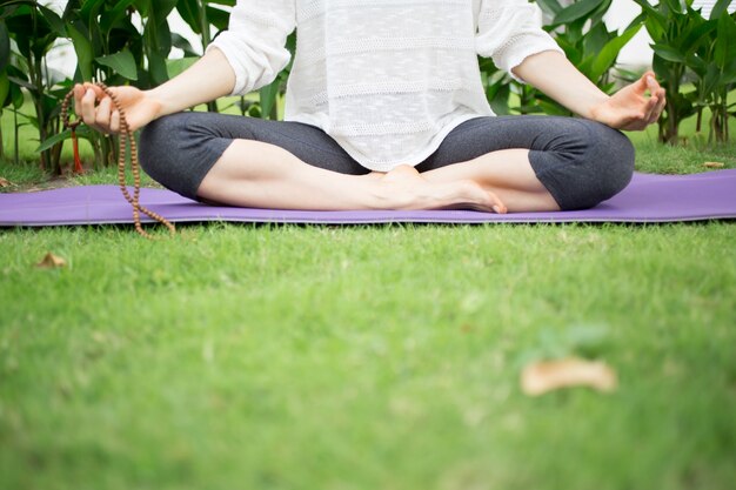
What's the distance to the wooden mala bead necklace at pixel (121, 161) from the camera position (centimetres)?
167.1 centimetres

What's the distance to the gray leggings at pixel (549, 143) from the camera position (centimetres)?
173.9 centimetres

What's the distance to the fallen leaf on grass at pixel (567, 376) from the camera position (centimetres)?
110.3 centimetres

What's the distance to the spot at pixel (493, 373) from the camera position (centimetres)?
112.4 centimetres

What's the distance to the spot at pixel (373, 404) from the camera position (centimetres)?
108.9 centimetres

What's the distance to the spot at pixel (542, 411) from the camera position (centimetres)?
107.5 centimetres

